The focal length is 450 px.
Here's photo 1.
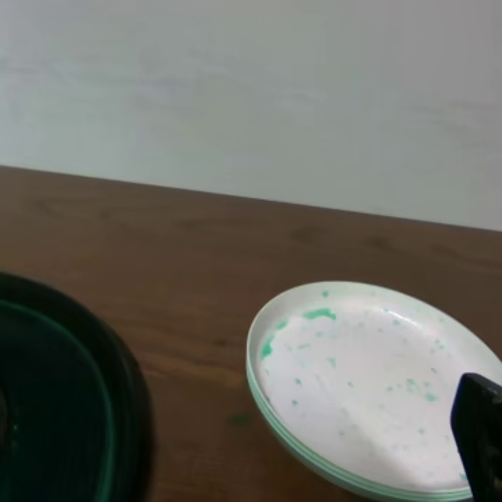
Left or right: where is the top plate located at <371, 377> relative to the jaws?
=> right
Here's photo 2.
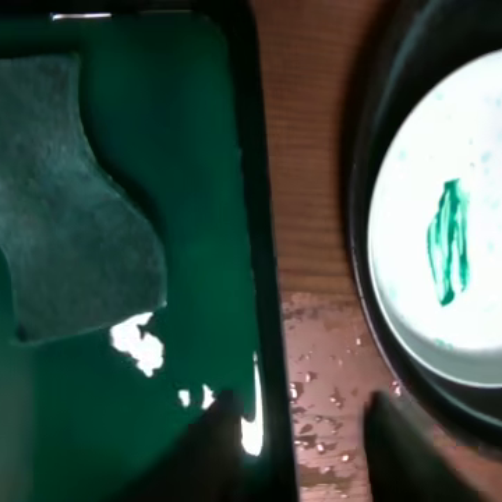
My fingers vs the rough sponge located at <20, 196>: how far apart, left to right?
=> left 0.114 m
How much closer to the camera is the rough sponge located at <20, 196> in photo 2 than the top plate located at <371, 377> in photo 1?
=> 0.146 m
